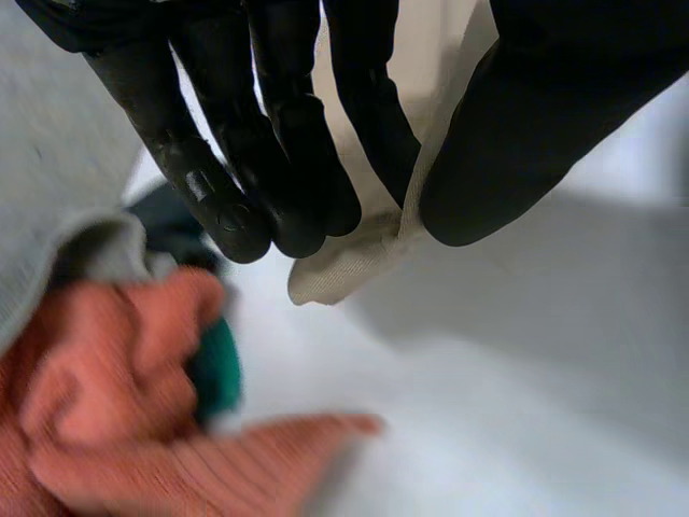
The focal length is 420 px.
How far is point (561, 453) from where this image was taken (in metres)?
0.166

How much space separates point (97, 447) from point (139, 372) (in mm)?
39

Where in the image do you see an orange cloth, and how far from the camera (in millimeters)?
(120, 377), 215 millimeters

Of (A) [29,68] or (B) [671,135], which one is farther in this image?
(A) [29,68]

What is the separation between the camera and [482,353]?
0.190 meters

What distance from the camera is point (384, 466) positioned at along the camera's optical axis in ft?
0.643

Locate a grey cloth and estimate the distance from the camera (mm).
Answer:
(55,163), 497 mm

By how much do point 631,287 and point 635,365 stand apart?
0.031 m

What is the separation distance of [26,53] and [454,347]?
21.25 inches

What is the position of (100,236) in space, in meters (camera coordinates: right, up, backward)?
(-0.140, 0.015, -0.240)

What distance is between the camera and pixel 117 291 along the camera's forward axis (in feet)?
0.797

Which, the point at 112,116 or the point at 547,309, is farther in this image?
the point at 112,116

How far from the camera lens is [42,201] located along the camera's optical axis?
1.643 feet

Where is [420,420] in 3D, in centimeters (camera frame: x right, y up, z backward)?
(3.5, -7.3, -19.5)

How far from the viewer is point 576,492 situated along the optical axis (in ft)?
0.524

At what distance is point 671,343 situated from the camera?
0.157 m

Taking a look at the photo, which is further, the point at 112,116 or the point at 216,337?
the point at 112,116

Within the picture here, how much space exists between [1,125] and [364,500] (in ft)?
1.747

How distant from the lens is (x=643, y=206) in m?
0.173
